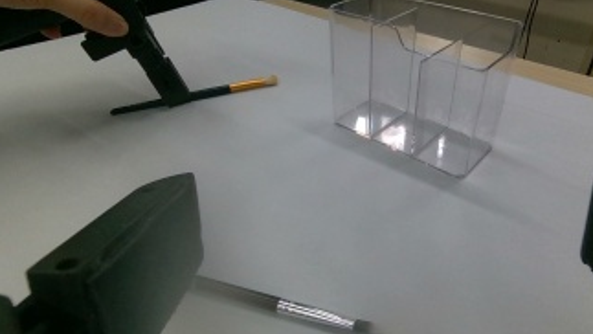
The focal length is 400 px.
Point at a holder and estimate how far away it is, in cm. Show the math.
Location: (390, 61)
Endpoints: (334, 61), (501, 102)
Apparent span = sqrt((501 - 334)**2 + (102 - 61)**2) = 172 px
Physical span ~ 12.8 cm
Depth = focal length * physical span / apparent span = 400 * 12.8 / 172 = 29.8 cm
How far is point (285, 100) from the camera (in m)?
0.385
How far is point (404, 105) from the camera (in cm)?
28.6
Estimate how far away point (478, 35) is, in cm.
28.4
